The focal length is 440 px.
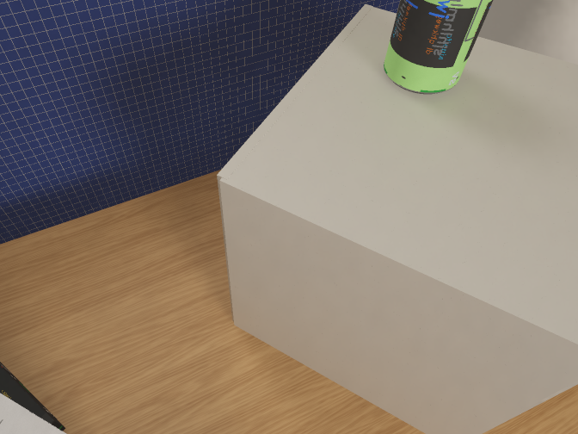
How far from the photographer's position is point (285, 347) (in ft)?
1.81

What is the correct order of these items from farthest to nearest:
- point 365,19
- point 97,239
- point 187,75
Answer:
point 187,75 > point 97,239 > point 365,19

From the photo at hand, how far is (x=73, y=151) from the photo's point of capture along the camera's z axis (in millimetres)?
742

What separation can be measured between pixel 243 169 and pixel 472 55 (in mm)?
287

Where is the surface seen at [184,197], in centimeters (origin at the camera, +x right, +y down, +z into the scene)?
(-17.0, -3.1, 71.0)

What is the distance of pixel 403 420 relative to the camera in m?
0.53

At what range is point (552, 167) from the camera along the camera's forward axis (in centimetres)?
38.5

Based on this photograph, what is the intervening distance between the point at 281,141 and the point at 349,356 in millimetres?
240

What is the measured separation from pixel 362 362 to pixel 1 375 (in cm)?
40.9

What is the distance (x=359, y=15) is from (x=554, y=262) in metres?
0.34

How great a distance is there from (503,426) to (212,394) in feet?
1.12

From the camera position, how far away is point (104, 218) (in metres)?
0.68

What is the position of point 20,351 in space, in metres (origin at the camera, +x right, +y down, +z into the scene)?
(-0.343, 0.172, 0.544)

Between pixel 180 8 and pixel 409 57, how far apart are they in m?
0.40

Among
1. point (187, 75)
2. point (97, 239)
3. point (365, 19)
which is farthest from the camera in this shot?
point (187, 75)

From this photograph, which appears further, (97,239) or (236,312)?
(97,239)

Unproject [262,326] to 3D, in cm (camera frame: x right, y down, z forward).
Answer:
(-3.2, 13.3, 53.9)

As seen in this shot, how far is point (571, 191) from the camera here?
369mm

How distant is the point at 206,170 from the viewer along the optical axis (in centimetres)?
93.7

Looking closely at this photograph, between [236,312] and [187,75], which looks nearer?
[236,312]

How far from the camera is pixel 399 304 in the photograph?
1.171ft

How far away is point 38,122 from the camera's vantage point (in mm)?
672
